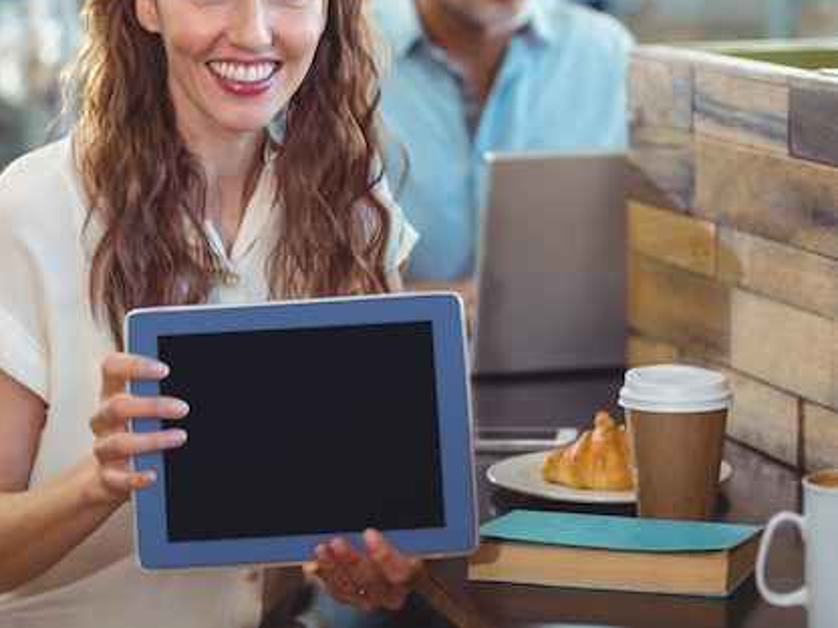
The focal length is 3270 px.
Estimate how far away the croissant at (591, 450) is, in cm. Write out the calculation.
Opposite edges: (541, 469), (632, 469)
Real size ≈ 7.3 cm
Apparent size = 632 − 541 = 91 px
Depth = focal length × real size / apparent size = 3270 × 7.3 / 91 = 262.3 cm
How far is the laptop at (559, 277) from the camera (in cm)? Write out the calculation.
Opposite edges: (549, 152), (549, 373)
Real size ≈ 21.4 cm
Apparent size = 373 − 152 = 221 px
Depth = focal length × real size / apparent size = 3270 × 21.4 / 221 = 316.6 cm
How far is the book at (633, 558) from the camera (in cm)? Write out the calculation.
Opposite edges: (479, 545), (755, 561)
Real size ≈ 20.1 cm
Apparent size = √((755 − 479)² + (561 − 545)²) = 276 px
Depth = focal length × real size / apparent size = 3270 × 20.1 / 276 = 238.1 cm
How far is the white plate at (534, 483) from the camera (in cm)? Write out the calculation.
Opposite edges: (485, 471), (725, 483)
Real size ≈ 19.2 cm
Apparent size = √((725 − 485)² + (483 − 471)²) = 240 px
Depth = focal length × real size / apparent size = 3270 × 19.2 / 240 = 261.6 cm
